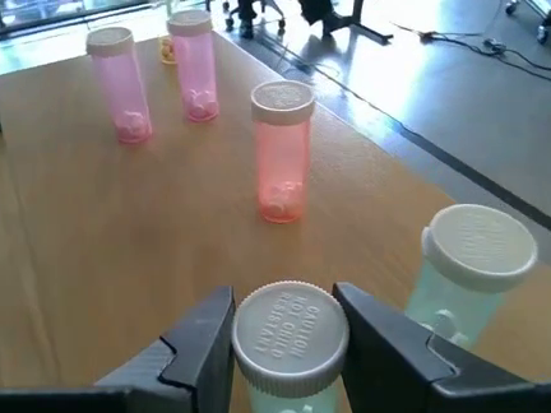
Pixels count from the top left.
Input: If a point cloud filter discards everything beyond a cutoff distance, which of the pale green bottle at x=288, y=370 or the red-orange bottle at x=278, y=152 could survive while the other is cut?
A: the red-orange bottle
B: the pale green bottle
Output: B
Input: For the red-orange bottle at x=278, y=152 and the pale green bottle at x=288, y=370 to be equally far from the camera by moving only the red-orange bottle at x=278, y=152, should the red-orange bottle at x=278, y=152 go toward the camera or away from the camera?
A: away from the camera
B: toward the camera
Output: B
